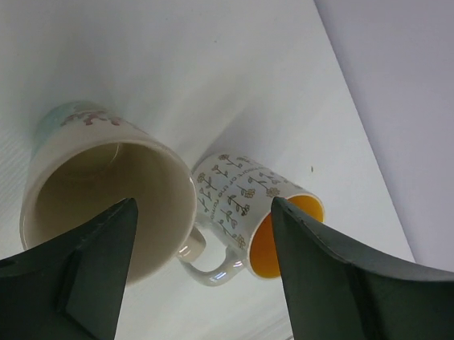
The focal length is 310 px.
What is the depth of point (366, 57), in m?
0.378
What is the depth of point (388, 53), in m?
0.347
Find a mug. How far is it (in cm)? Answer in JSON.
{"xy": [237, 188], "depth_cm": 28.3}
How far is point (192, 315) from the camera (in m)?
0.429
